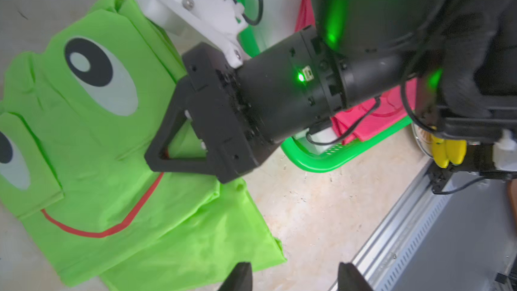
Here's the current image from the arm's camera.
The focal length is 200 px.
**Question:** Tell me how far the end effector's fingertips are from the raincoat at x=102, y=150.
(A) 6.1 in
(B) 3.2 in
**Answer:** A

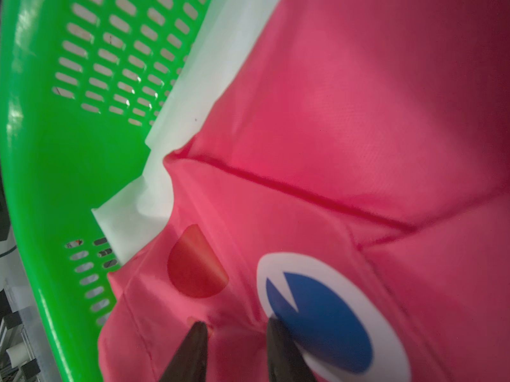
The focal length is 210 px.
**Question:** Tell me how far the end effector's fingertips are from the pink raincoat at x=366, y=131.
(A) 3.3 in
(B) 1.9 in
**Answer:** A

